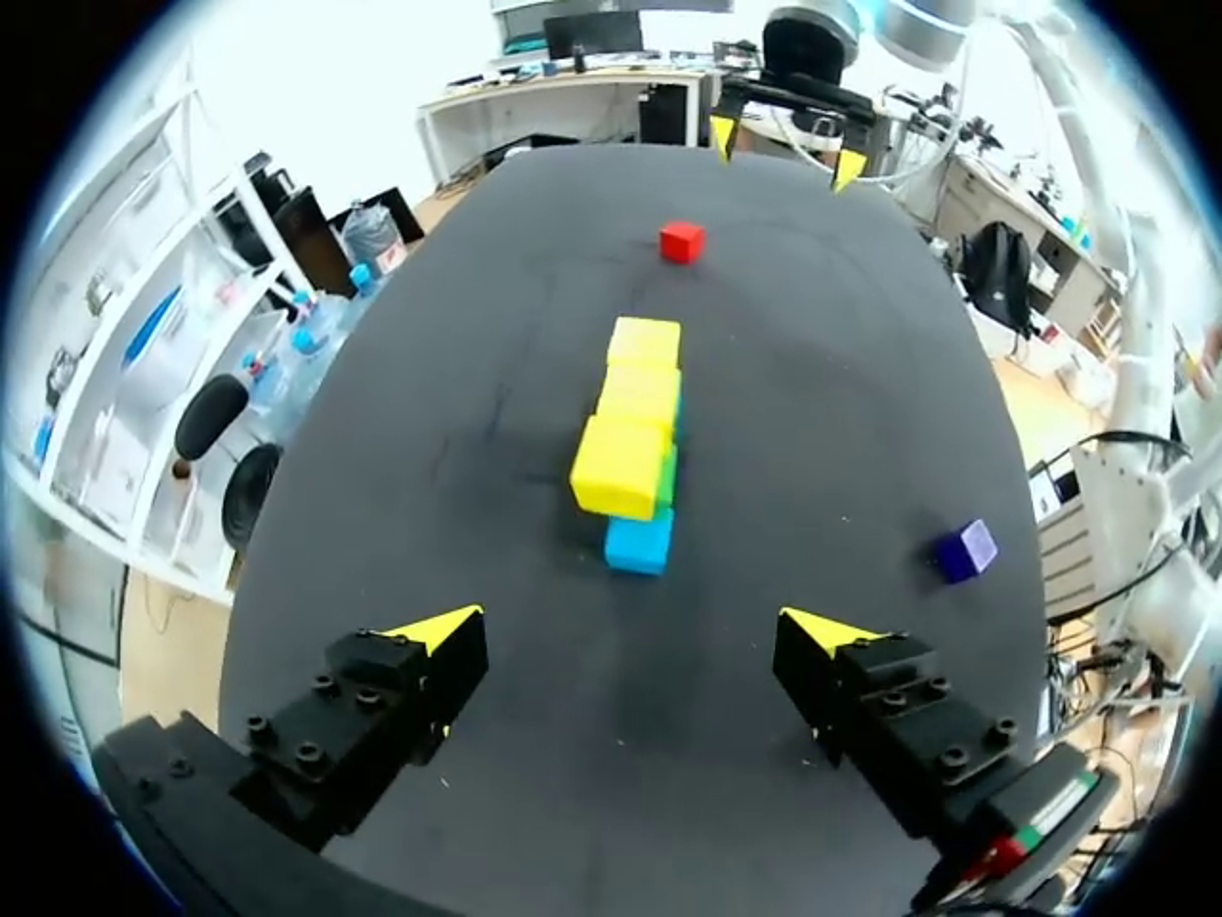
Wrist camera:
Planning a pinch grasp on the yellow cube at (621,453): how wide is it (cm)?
The yellow cube at (621,453): about 3.2 centimetres.
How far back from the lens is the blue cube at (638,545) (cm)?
Roughly 19.8 centimetres from the viewpoint.
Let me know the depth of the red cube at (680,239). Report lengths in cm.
It's 32.5 centimetres away.
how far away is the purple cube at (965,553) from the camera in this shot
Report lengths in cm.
The purple cube at (965,553) sits about 18.5 centimetres away.
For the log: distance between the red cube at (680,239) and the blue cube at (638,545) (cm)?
roughly 28.1 centimetres
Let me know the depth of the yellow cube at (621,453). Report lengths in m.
That's 0.154 metres.
